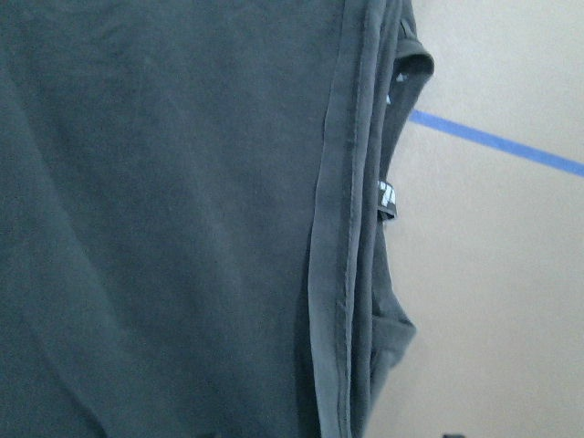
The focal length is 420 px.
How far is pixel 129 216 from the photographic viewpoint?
0.804 feet

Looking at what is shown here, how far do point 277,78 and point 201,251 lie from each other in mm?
125

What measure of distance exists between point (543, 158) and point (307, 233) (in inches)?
7.22

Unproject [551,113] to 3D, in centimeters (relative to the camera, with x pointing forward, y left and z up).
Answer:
(31.1, -19.1, 7.7)

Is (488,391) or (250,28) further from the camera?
(250,28)

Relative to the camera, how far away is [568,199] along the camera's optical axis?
295 mm

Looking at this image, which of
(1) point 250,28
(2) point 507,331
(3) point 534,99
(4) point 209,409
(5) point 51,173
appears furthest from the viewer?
(3) point 534,99

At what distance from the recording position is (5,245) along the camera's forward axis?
23.0cm

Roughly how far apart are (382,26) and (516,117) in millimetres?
118

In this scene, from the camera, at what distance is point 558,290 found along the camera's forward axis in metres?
0.28

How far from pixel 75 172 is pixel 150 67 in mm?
82

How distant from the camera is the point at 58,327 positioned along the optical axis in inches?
8.76

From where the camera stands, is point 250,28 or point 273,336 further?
point 250,28

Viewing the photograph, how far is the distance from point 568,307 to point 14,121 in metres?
0.36

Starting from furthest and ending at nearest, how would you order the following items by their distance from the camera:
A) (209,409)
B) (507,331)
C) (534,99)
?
(534,99)
(507,331)
(209,409)

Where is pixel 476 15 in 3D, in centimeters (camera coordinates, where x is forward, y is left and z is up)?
(32.5, -14.2, 15.7)

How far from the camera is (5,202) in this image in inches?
9.28

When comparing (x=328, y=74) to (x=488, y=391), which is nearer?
(x=488, y=391)

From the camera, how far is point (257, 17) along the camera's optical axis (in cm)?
29.1

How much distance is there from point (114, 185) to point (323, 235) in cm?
12.7

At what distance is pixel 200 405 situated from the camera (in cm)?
22.3

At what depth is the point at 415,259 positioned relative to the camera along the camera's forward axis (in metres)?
0.27

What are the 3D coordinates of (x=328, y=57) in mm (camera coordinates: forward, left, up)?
(289, -24, 110)
